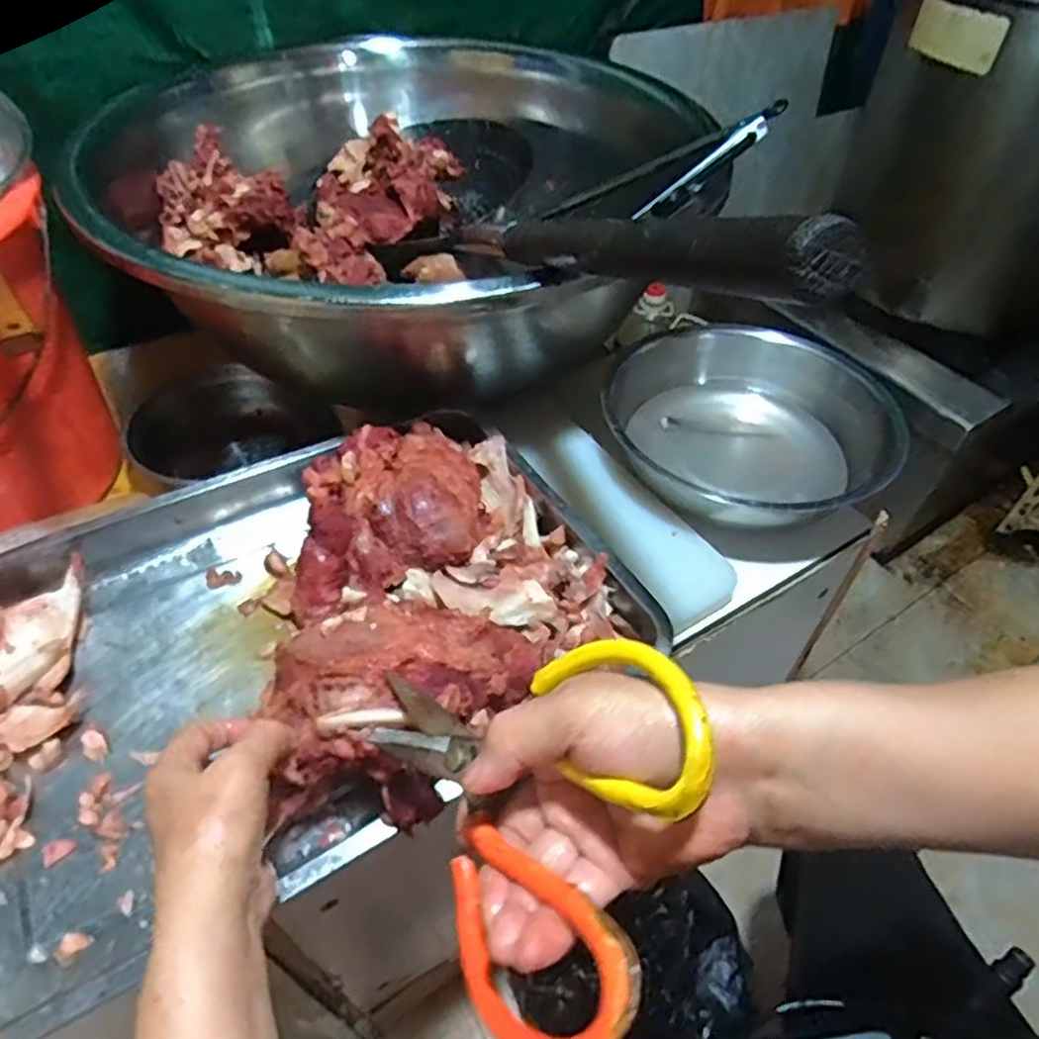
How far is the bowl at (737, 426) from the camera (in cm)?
68.0
